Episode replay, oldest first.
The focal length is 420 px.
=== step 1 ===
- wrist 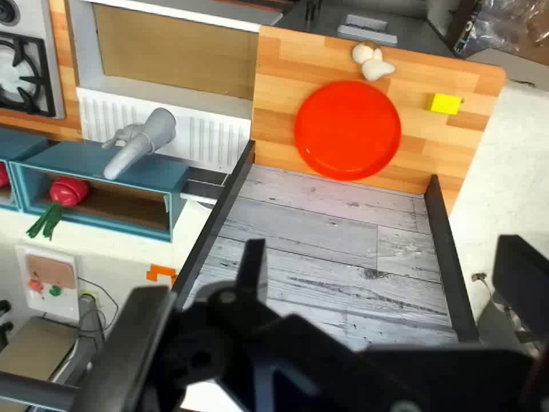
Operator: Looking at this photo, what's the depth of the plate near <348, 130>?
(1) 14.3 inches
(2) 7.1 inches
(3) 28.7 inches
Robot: 3
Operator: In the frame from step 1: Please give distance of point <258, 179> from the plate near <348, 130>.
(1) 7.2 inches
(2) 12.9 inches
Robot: 1
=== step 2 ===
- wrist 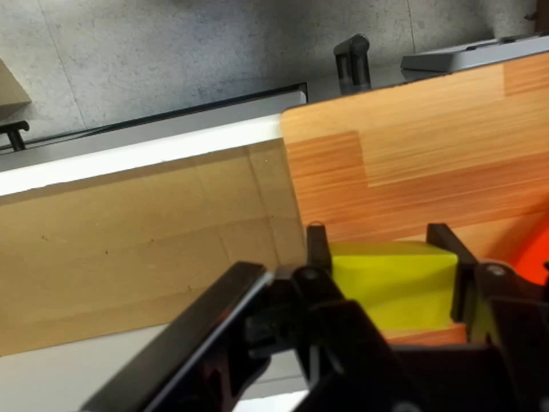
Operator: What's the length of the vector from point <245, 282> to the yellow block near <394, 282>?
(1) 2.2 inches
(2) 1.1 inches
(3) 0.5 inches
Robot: 1
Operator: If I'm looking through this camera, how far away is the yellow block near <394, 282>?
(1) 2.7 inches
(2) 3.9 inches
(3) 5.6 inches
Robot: 3
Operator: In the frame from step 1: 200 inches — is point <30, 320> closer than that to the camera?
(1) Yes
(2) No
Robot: 1
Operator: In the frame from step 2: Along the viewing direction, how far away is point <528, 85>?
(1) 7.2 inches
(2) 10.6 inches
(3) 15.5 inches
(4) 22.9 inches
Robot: 1
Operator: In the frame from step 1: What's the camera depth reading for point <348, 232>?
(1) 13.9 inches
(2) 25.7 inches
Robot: 2
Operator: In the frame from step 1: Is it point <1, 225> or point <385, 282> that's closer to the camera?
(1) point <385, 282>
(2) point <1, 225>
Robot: 1
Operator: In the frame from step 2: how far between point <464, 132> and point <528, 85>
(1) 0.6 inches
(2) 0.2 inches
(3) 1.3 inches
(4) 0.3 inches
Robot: 3
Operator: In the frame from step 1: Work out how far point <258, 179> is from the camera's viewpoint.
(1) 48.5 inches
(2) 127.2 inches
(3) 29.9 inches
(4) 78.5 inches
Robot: 3
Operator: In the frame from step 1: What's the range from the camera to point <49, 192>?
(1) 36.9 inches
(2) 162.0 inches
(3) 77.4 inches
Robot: 1
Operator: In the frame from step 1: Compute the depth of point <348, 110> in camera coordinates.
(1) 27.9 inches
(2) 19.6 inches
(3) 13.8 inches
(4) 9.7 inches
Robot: 1
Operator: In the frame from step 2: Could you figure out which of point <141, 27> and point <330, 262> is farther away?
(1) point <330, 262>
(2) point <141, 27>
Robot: 2
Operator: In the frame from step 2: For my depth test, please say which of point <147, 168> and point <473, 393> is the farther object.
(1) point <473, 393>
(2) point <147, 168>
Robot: 2
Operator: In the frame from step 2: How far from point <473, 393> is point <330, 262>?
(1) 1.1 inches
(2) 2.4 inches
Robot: 2
